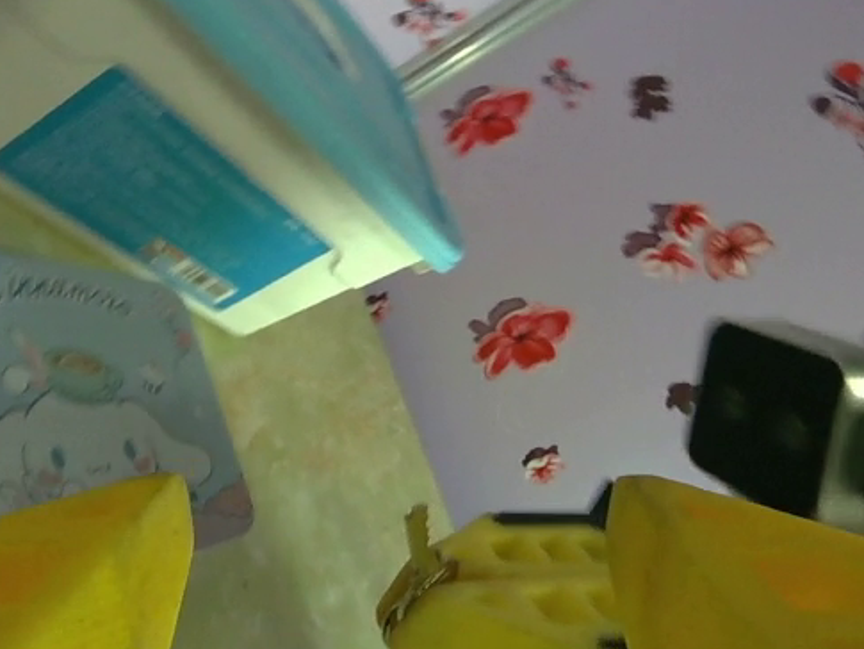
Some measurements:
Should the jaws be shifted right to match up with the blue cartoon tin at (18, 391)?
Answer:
No
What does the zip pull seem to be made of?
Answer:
Gold-coloured metal
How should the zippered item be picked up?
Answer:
Grip it gently around its body rather than pulling on the zip tab.
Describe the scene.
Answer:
A gripper with yellow fingers is over a yellow zippered item, beside a pale surface printed with red flowers. A white and teal container with a barcode is at the upper left, above a pale blue item with a white cartoon character. A dark, boxy object with a shiny side is at the right.
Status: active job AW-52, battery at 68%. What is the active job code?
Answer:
The active job code is AW-52.
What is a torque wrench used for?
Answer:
It tightens a bolt or nut to a set amount of torque.
